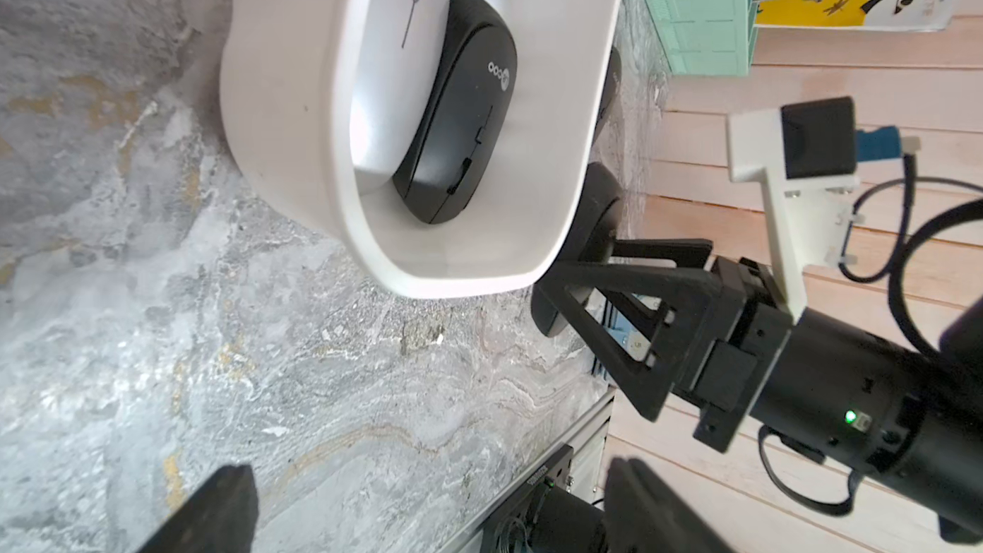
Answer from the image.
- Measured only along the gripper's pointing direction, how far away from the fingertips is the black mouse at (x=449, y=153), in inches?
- 4.8 in.
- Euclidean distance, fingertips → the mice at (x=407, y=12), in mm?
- 129 mm.
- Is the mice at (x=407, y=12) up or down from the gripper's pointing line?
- Up.
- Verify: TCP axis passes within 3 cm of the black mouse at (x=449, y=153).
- Yes.
